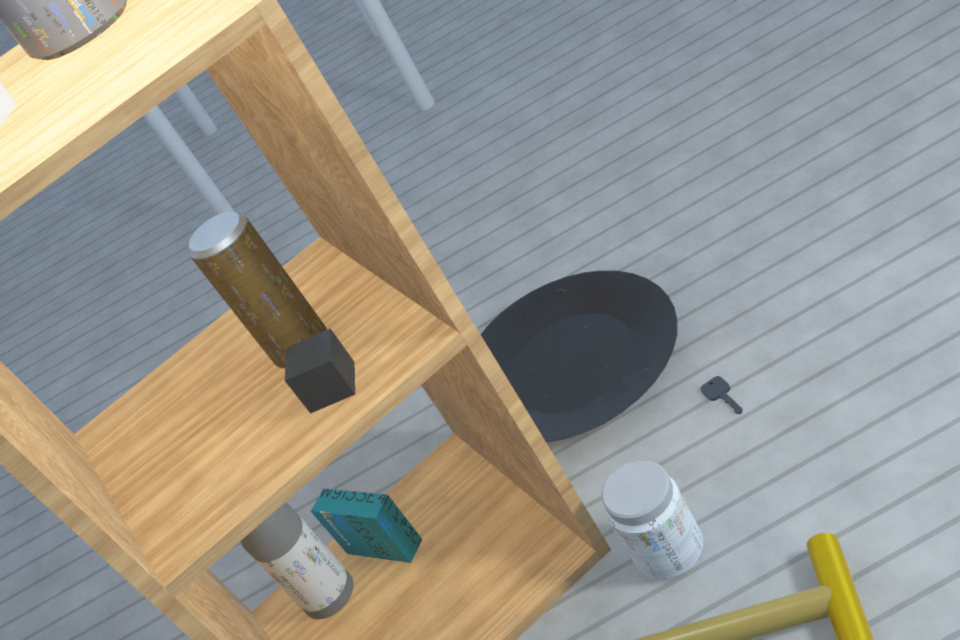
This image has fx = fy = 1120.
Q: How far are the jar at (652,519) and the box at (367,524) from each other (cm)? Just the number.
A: 30.0
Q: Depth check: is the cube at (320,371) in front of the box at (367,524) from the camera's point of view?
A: Yep
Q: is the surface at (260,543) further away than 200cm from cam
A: Nope
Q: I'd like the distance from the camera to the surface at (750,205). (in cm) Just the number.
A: 132.5
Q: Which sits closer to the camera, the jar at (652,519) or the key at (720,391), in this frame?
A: jar
